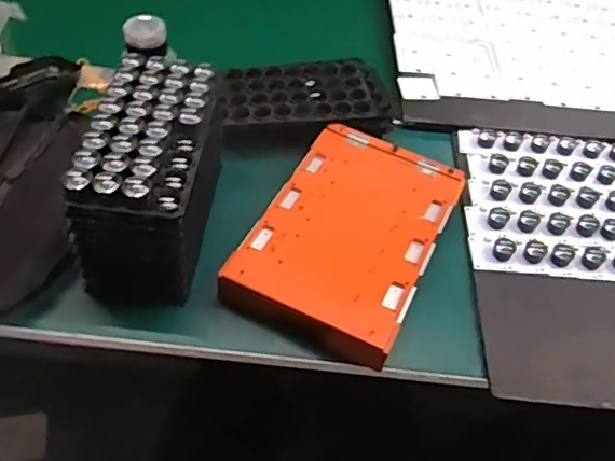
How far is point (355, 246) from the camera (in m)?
0.593
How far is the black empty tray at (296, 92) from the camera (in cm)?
73.3
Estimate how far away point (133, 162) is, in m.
0.529
